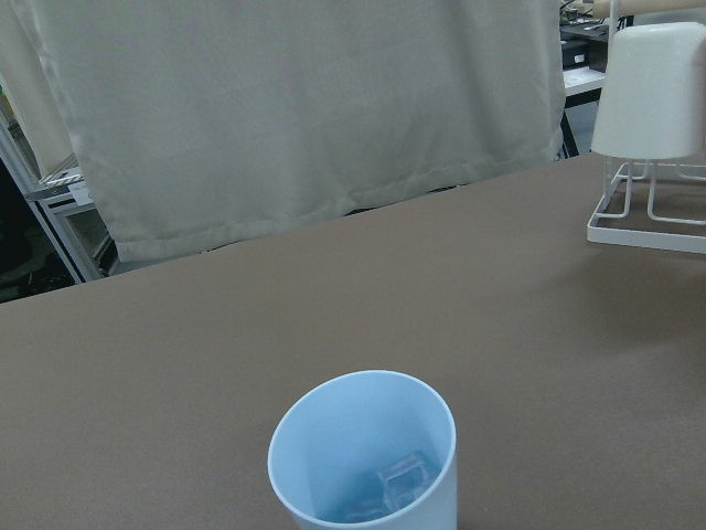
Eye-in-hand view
Now determine: the spot at (93,36) or the spot at (370,222), which is farther from the camera?
spot at (93,36)
Give the depth of the spot at (119,252) relative to the camera. (Unit: cm)
119.9
From this vantage point, how far off is the spot at (290,349)? (Unit: cm)
40.0
Which has more distance from the camera: the spot at (404,191) or the spot at (685,359)?
spot at (404,191)
From where this photo was taken, how far away is the spot at (113,456)? (Unit: cm)
34.6
How far apart are the spot at (113,456) and the spot at (290,349) in real space, point to point? (Unit: cm)
14.1
Say how far the spot at (404,191) is from the spot at (93,36). (Unit: cm)
70.8
